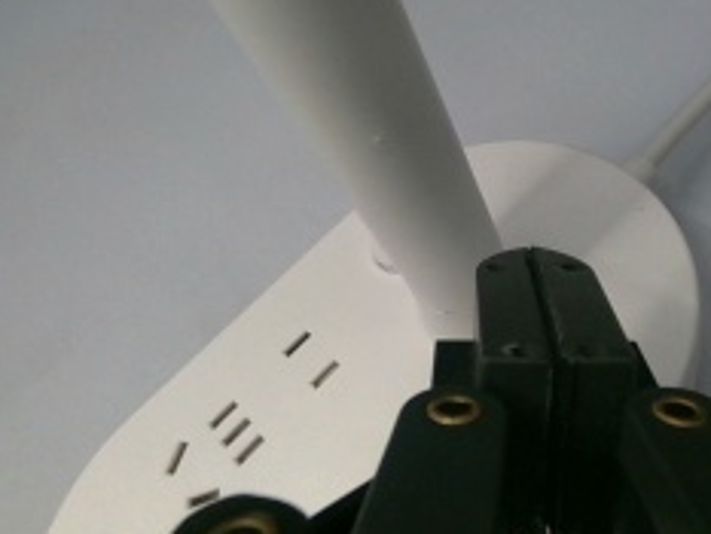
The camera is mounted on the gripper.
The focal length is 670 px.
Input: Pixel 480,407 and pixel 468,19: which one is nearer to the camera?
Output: pixel 480,407
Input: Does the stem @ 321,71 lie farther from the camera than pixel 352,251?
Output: no
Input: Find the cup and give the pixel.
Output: not in the image
